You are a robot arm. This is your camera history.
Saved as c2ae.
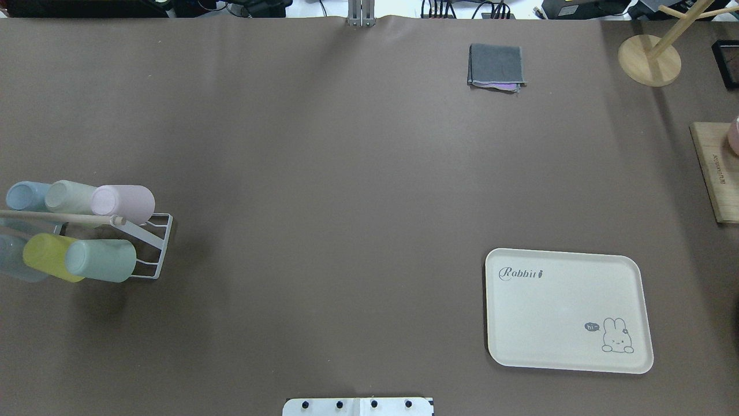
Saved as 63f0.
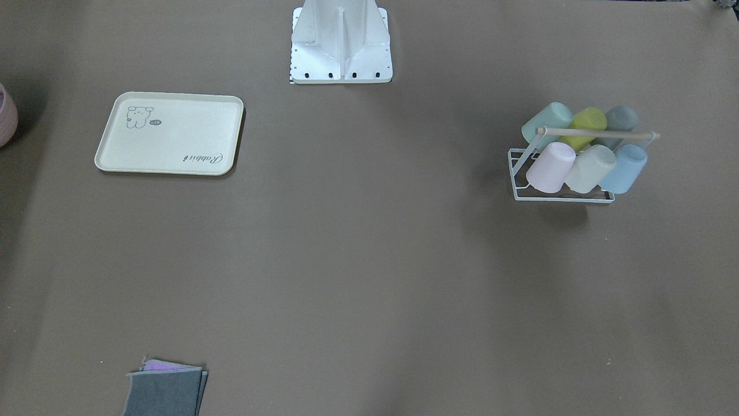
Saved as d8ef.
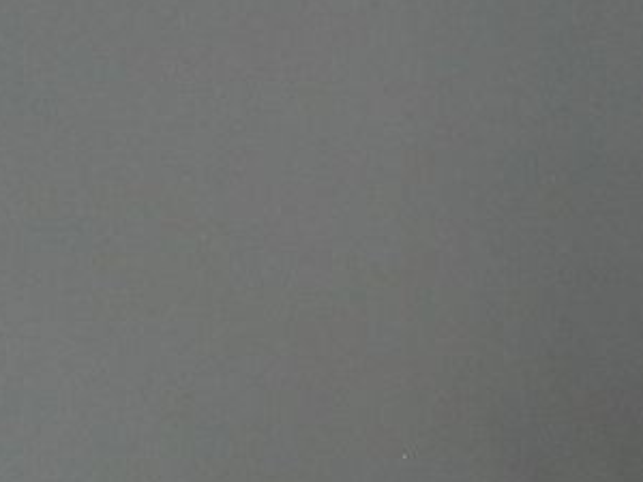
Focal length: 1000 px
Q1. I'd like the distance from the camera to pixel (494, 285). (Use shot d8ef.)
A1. 0.426 m

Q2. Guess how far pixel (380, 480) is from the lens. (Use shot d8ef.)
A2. 0.421 m

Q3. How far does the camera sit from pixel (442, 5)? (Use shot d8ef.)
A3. 0.431 m

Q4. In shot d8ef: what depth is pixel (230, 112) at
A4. 0.426 m

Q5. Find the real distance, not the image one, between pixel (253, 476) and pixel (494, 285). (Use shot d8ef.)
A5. 0.129 m

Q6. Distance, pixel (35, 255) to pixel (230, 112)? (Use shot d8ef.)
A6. 0.103 m

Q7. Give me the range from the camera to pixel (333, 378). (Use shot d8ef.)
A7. 0.423 m

